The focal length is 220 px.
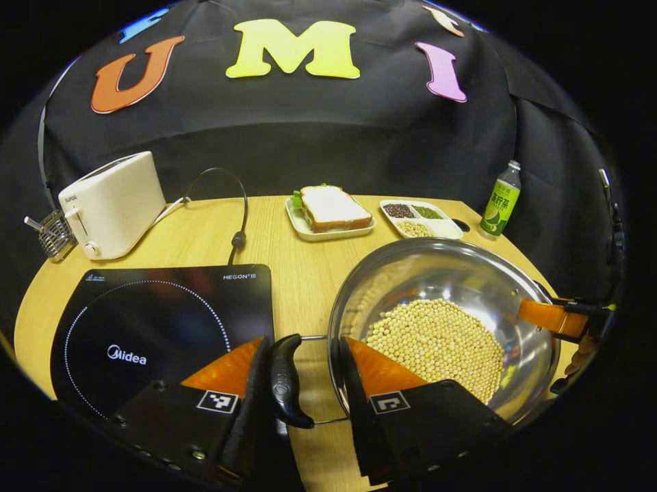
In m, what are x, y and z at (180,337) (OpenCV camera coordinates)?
(-0.118, 0.085, 0.132)

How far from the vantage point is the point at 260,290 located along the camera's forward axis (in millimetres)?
195

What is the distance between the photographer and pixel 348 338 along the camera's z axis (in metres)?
0.136

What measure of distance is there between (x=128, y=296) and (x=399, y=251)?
0.954 feet

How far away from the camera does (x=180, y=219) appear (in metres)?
0.364

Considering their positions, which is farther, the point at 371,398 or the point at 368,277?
the point at 368,277

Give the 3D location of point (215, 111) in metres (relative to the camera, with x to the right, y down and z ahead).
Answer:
(-0.266, -0.381, 0.385)

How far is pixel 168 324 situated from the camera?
0.139m

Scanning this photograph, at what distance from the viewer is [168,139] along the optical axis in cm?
38.2

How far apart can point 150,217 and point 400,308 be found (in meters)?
0.457

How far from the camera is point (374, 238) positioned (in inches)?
13.59

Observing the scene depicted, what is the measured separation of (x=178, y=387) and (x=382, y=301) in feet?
0.630

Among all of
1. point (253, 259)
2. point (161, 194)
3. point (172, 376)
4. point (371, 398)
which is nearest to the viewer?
point (371, 398)

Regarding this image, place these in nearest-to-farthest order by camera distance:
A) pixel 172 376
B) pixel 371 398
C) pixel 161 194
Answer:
pixel 371 398 → pixel 172 376 → pixel 161 194

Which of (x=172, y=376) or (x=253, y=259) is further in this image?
(x=253, y=259)

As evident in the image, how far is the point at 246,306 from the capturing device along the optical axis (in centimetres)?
17.5

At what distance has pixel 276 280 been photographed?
25.5 cm

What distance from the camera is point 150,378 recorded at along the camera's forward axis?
0.088 m

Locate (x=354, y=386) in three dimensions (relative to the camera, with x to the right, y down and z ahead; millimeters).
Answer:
(14, 74, 82)

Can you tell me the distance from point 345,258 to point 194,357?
9.08 inches

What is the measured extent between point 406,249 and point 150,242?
1.298 feet

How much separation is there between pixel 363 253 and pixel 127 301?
12.23 inches

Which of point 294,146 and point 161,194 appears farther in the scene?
point 294,146
